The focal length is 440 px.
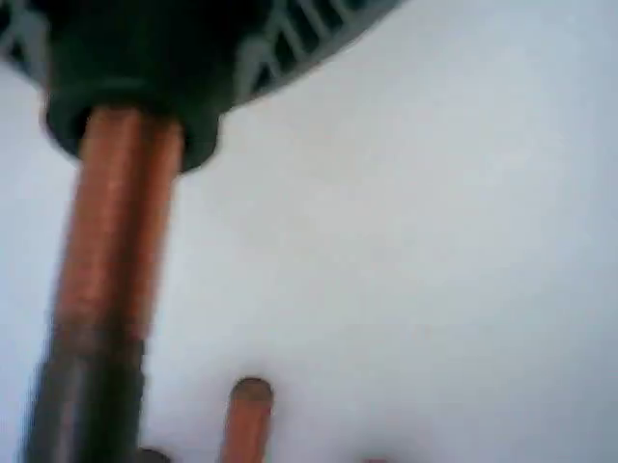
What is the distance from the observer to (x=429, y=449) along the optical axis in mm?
186

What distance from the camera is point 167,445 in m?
0.176

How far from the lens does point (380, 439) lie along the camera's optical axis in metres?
0.184

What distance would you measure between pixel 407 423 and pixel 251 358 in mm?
72

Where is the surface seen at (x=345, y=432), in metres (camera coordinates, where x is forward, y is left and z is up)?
(0.182, -0.017, -0.086)

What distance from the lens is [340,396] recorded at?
0.181 metres

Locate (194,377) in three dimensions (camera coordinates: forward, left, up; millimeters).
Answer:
(175, 43, -61)

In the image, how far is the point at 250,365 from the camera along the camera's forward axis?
0.176 metres

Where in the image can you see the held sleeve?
[124,203]

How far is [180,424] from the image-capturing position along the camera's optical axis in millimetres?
175

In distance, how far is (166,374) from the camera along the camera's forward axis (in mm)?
174

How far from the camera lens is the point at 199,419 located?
17.6 centimetres
